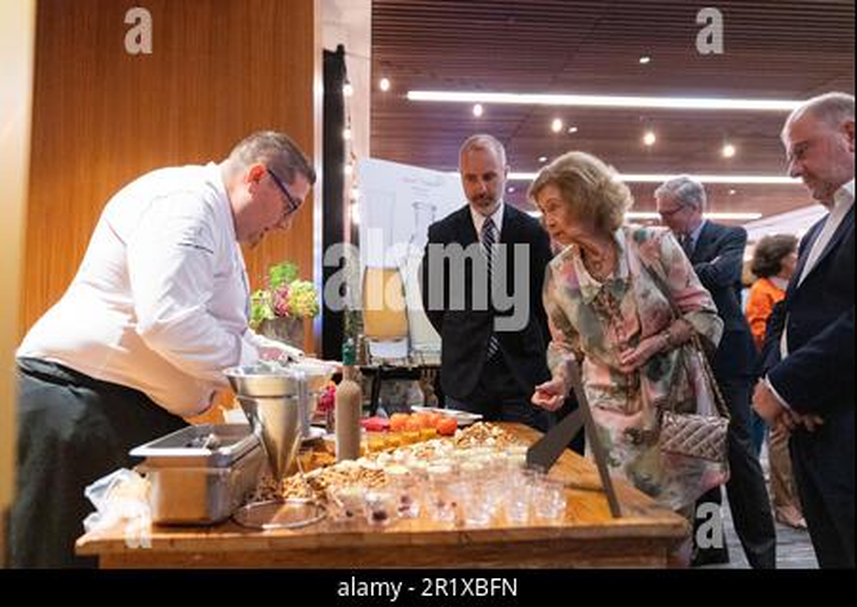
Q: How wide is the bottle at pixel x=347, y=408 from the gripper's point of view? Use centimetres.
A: Around 6.5 centimetres.
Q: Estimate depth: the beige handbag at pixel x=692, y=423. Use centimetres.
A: Around 260.7 centimetres.
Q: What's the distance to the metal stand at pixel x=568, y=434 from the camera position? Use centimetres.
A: Around 231.3 centimetres.
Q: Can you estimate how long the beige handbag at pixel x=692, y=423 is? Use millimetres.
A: Around 577 millimetres.
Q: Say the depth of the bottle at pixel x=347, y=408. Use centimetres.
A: Around 255.2 centimetres.
